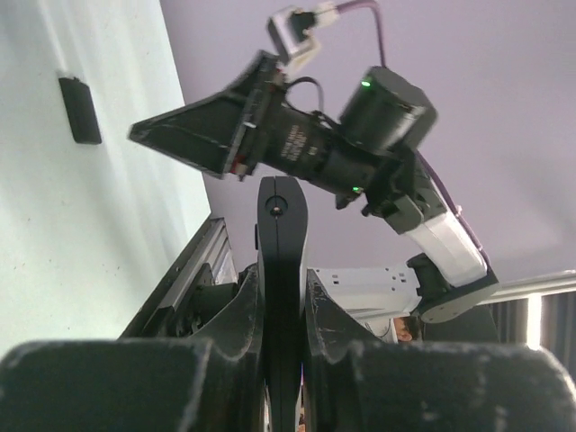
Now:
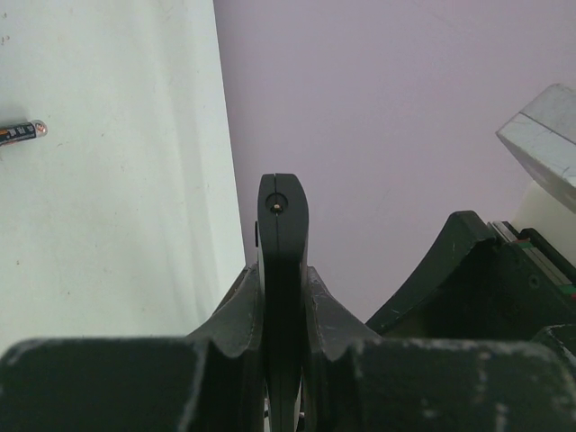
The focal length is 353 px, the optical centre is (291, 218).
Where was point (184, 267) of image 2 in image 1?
[144, 207]
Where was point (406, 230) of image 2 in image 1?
hidden
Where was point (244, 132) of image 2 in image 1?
[195, 81]
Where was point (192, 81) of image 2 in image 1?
[130, 24]
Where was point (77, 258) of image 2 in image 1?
[33, 188]
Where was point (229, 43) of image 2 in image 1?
out of view
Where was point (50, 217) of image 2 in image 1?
out of view
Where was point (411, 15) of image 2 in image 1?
out of view
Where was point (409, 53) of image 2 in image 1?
out of view
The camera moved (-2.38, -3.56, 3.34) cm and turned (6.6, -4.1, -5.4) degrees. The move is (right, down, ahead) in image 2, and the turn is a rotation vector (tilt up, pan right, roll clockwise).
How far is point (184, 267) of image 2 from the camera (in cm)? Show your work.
Match in image 1: (144, 207)
Lens distortion: small
With the camera's turn undone = (144, 207) rotated by (-6.6, 4.1, 5.4) degrees = (172, 235)
Disparity in y = 235 - 267 = -32 px
Pixels from centre = 235 - 218 = 17 px
Depth = (focal length * move down - pixels from centre * move ahead) / disparity = (353 * (-3.56) - 17 * 3.34) / (-32) = (-1256.68 - 56.78) / (-32) = -1313.46 / (-32) = 41.0 cm
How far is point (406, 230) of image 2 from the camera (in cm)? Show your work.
Match in image 1: hidden, so can't triangulate
Estimated depth ~ 74.8 cm
